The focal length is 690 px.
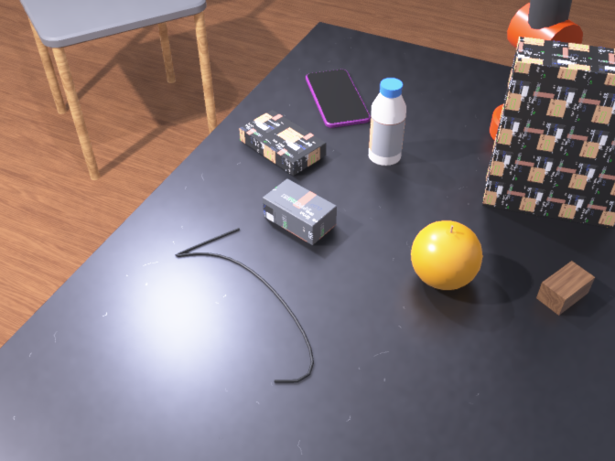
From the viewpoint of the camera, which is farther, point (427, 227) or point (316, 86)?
point (316, 86)

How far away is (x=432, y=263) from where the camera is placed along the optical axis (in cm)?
79.1

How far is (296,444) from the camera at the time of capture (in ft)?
2.27

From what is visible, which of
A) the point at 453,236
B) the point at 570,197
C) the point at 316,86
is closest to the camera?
the point at 453,236

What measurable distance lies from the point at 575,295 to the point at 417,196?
10.05 inches

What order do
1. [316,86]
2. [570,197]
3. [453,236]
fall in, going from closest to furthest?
[453,236] < [570,197] < [316,86]

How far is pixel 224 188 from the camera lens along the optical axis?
3.185 ft

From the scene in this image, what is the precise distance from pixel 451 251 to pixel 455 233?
25 mm

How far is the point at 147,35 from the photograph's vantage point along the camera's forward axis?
2622mm

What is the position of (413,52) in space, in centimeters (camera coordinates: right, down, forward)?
(19.0, -32.0, 123.2)

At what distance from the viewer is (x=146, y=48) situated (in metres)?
2.55

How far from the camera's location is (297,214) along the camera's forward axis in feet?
2.89

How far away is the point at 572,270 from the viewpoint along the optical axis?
81.9 centimetres

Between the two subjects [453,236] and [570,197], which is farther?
[570,197]

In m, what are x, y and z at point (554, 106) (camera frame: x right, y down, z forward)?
(0.292, -0.147, 0.810)

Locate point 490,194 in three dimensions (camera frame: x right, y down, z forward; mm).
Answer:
(247, -49, 925)

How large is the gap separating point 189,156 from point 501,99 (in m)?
0.52

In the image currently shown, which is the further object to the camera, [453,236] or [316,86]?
[316,86]

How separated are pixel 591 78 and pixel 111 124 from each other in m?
1.74

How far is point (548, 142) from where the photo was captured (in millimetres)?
845

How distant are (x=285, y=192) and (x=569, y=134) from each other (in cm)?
36.2

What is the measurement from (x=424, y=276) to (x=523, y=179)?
207 millimetres

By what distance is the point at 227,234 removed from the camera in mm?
903
